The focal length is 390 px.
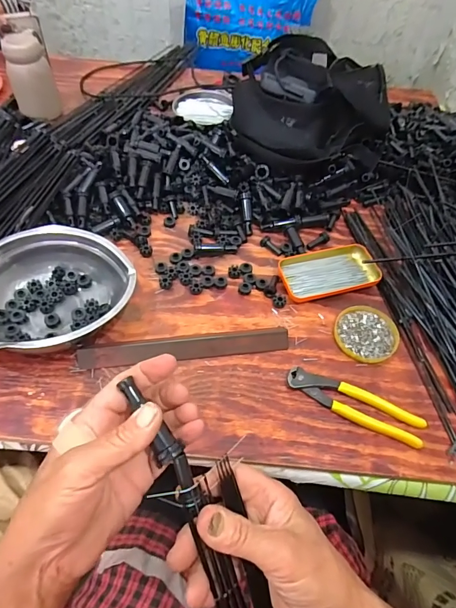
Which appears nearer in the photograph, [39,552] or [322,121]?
[39,552]

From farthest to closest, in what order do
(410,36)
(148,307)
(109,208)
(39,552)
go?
(410,36)
(109,208)
(148,307)
(39,552)

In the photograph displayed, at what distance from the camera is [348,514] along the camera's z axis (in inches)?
39.66

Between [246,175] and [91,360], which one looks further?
[246,175]

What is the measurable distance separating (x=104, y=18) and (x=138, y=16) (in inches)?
6.72

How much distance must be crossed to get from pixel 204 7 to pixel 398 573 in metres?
1.828

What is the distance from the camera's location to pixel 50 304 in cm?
53.3

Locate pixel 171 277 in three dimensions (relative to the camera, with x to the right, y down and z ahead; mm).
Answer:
(-82, -38, 573)

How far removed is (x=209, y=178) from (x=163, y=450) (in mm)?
522

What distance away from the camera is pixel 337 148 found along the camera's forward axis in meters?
0.701

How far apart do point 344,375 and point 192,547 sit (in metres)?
0.303

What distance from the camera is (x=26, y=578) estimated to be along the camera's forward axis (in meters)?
0.231

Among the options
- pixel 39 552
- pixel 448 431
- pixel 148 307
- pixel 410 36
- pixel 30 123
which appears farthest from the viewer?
pixel 410 36

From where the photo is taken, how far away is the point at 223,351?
0.509 metres

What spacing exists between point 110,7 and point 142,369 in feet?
6.439

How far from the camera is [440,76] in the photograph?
149.7 centimetres

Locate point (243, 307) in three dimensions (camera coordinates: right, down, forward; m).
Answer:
(0.022, 0.005, 0.557)

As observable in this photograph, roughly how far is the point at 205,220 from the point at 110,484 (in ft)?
1.507

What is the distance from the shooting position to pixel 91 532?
249 mm

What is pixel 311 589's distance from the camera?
0.249 metres

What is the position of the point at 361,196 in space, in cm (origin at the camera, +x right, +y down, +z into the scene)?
(24.2, -19.5, 71.0)

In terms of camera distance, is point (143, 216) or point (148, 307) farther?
point (143, 216)

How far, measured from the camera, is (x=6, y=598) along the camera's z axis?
0.750 feet
